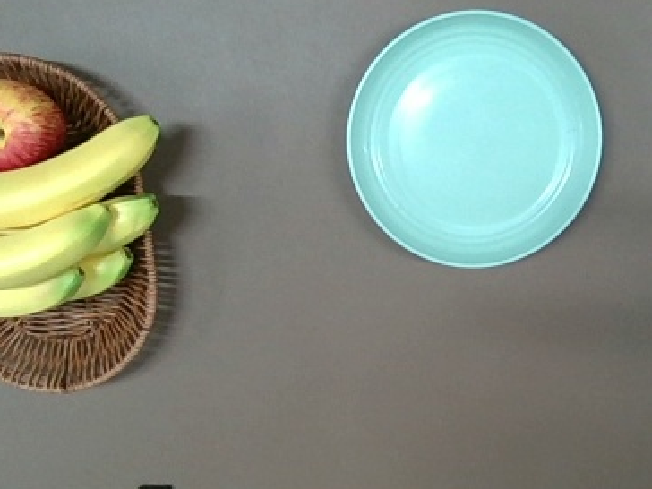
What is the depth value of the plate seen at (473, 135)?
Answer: 0.559 meters
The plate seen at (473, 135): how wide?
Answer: 0.199 meters
